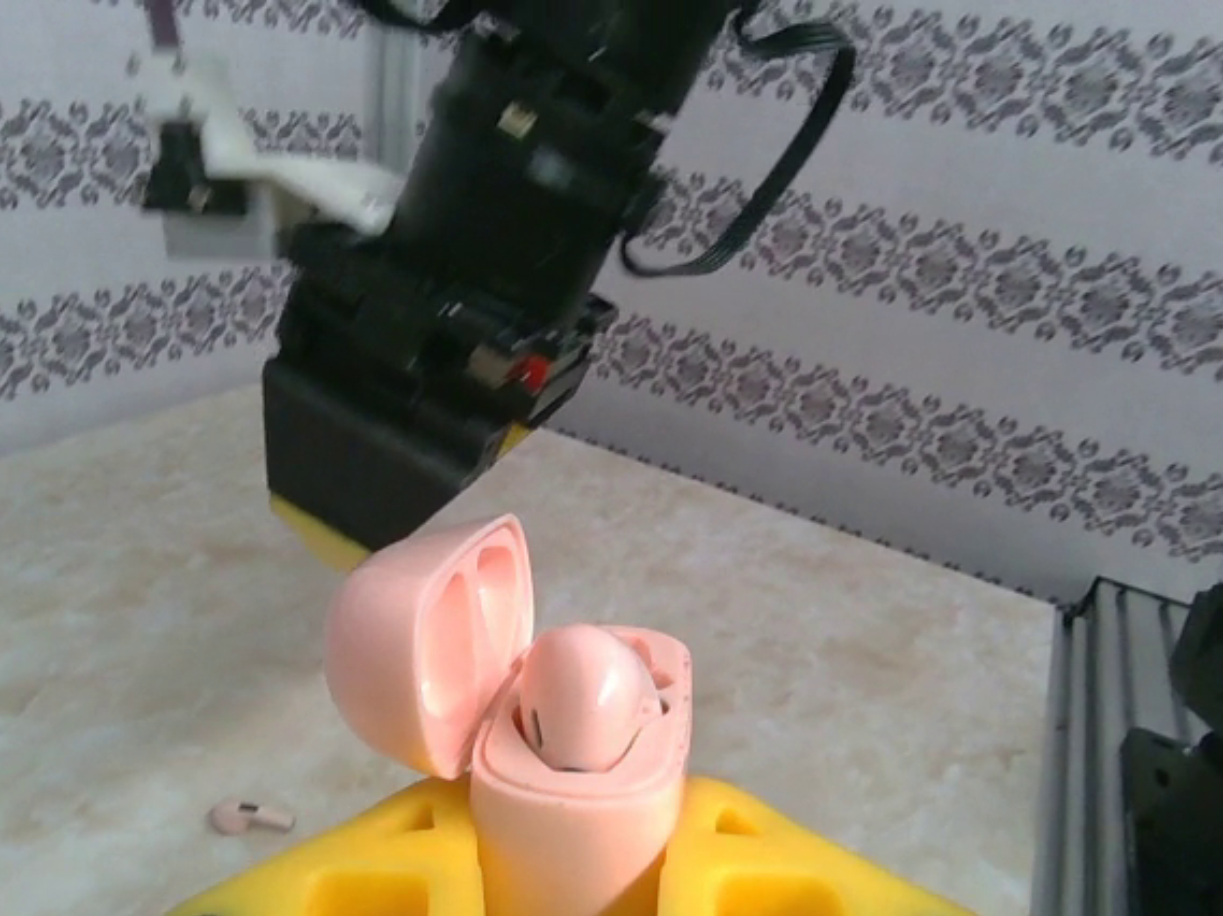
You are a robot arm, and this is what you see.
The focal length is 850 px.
Give your best guess for how wide the earbud near (587, 693) is.
=> 1.4 cm.
How far is the earbud near (587, 693) from where the picture was taken?
=> 7.7 cm.
